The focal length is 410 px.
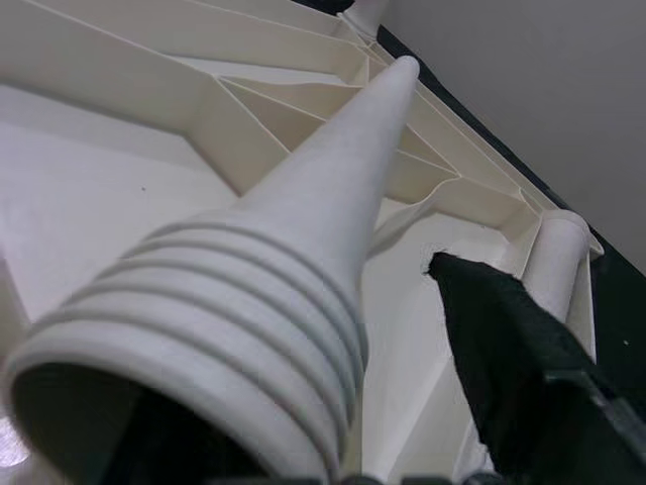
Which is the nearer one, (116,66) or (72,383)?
(72,383)

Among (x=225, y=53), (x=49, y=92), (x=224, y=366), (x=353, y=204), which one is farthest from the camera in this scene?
(x=225, y=53)

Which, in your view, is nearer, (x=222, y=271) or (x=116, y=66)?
(x=222, y=271)

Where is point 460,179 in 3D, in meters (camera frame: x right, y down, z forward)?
(0.088, -0.042, 0.268)

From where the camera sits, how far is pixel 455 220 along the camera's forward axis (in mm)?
288

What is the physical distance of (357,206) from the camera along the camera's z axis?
0.119 metres

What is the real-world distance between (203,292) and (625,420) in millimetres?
66

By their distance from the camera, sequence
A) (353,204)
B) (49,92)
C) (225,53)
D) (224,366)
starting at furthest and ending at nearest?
(225,53)
(49,92)
(353,204)
(224,366)

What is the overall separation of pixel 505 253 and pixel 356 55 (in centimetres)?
20.8

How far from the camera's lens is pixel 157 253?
0.075 meters

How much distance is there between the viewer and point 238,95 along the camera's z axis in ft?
0.595

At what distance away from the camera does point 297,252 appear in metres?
0.080

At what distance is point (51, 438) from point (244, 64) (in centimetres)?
25.6

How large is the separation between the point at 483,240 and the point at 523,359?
24.3 cm

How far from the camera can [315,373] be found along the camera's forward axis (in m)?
0.063

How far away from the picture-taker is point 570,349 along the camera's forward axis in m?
0.065

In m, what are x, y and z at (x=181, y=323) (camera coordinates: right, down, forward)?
(-0.022, 0.012, 0.061)

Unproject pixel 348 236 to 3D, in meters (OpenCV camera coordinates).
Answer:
(0.006, -0.002, 0.103)

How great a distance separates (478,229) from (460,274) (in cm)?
22.7

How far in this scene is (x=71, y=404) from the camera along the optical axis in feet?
0.238

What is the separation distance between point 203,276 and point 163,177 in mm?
107

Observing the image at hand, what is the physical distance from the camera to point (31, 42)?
0.488ft

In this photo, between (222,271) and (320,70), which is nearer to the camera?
(222,271)
